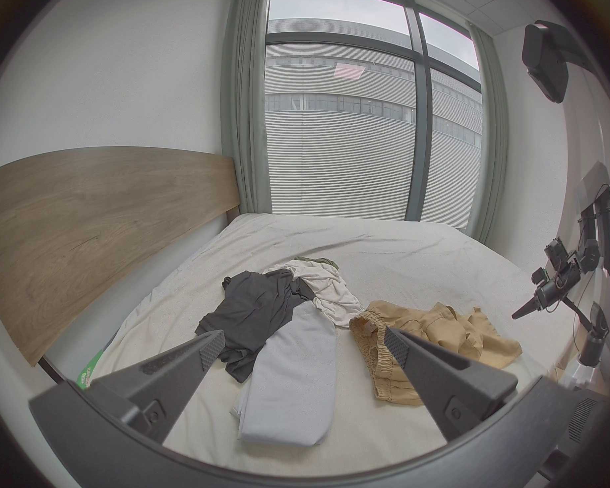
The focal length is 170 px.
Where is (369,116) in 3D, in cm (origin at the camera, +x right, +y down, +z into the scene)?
(57.0, -111.8, 125.3)

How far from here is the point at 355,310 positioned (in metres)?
0.44

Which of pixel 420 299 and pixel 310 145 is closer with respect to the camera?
pixel 420 299

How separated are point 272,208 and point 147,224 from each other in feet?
3.59

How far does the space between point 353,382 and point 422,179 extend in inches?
65.21

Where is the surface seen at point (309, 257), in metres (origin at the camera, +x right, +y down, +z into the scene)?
(0.019, 0.057, 0.728)

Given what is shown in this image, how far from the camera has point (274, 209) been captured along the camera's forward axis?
150.6 cm

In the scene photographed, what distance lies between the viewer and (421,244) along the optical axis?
0.91 meters

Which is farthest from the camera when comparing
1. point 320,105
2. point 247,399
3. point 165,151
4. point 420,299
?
point 320,105

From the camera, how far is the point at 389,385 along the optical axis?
0.807 feet

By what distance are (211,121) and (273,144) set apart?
1.765 ft

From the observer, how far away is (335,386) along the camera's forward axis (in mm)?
266

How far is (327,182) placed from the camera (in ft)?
4.78

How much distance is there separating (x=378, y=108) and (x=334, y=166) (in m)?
0.70

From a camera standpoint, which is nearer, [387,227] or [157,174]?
[157,174]

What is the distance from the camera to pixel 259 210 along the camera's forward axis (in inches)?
55.12

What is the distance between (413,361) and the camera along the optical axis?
0.213ft

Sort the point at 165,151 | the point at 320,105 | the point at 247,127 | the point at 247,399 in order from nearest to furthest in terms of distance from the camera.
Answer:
1. the point at 247,399
2. the point at 165,151
3. the point at 247,127
4. the point at 320,105

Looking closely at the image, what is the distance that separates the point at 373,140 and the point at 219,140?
50.86 inches

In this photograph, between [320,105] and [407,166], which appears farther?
[407,166]

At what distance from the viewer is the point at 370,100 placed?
119.4cm

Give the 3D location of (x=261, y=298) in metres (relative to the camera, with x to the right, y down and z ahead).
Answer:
(-0.116, 0.147, 0.444)

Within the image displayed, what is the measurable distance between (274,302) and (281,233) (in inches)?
23.88
